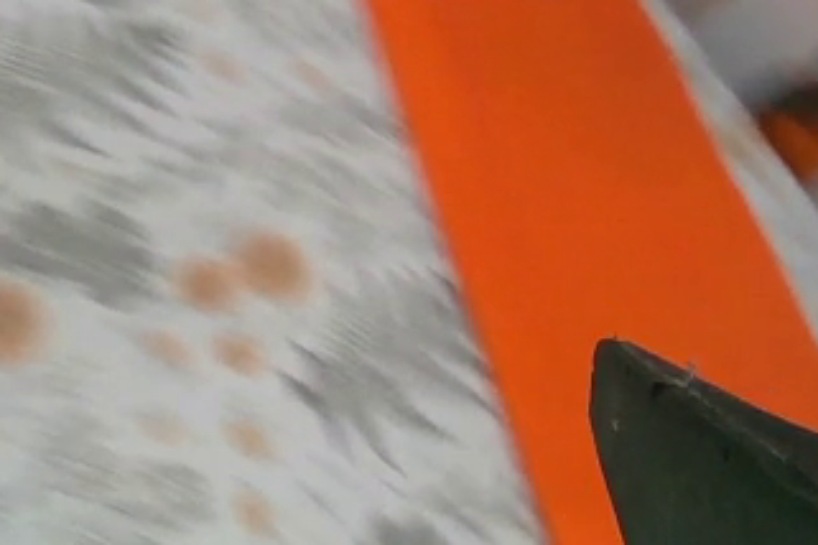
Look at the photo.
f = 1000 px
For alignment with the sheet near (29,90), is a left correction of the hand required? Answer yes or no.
yes
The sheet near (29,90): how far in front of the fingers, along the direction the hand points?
about 30.6 cm
